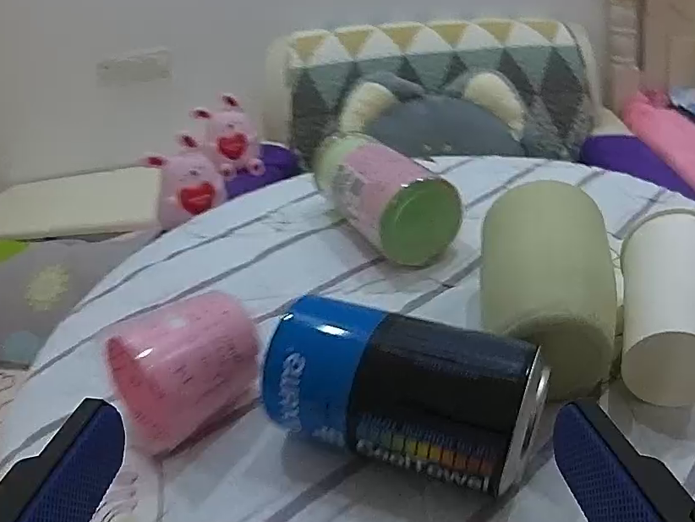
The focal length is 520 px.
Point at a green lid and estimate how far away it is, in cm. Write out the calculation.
Location: (424, 217)
Opposite edges: (390, 259), (452, 184)
Apparent size = sqrt((452 - 390)^2 + (259 - 184)^2) = 97 px
Physical size: about 6.4 cm
Depth = focal length * physical size / apparent size = 520 * 6.4 / 97 = 34.3 cm
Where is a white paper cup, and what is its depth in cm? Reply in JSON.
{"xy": [677, 255], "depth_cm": 21.7}
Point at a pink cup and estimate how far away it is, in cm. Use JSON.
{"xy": [179, 361], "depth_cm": 21.5}
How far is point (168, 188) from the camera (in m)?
0.74
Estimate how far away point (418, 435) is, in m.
0.18
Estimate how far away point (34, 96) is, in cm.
139.2
